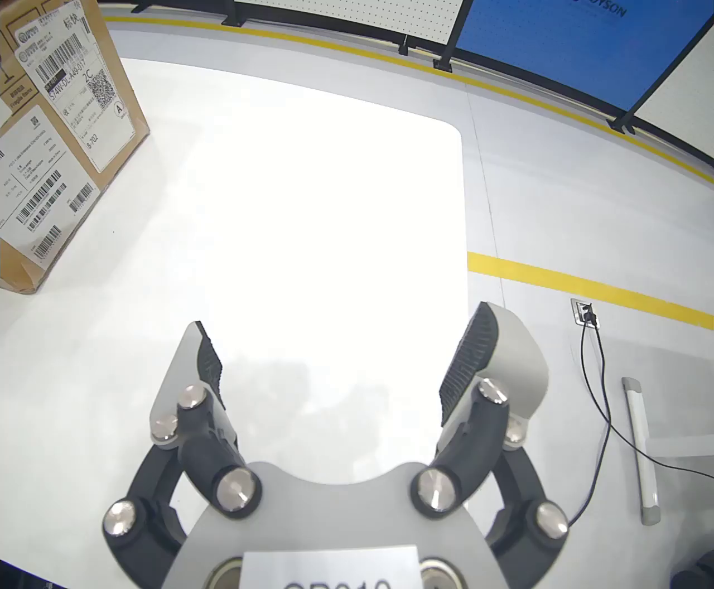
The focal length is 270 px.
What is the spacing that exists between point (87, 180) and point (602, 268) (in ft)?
5.60

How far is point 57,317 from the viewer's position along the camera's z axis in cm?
21.5

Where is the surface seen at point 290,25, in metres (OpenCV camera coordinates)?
(-0.438, -1.932, 1.836)

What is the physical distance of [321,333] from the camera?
242 millimetres

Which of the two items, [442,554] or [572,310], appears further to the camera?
[572,310]

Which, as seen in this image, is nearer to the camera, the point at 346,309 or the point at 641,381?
the point at 346,309

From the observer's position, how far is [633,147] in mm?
1822

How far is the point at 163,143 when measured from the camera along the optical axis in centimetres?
31.4

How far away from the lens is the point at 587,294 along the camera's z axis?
109.7 centimetres

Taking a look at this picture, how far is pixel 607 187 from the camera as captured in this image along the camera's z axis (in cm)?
150.9

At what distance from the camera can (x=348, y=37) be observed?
1.85 meters

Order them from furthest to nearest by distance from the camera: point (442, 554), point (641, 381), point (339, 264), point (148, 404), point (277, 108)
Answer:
1. point (641, 381)
2. point (277, 108)
3. point (339, 264)
4. point (148, 404)
5. point (442, 554)

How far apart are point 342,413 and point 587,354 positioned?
1.12 meters

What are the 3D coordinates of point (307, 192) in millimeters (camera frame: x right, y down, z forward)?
(-51, -114, 311)

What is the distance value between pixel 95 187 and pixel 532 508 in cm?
38.8

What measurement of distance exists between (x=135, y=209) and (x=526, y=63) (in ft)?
8.77

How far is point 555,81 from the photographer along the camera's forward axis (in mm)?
1867

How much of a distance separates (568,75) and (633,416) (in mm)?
2346

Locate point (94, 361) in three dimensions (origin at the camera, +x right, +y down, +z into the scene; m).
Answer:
(-0.204, 0.055, 0.206)

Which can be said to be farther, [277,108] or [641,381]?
[641,381]

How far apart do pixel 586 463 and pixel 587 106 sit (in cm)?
259.7

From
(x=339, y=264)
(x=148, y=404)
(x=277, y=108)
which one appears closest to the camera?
(x=148, y=404)

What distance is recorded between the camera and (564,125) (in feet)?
5.77
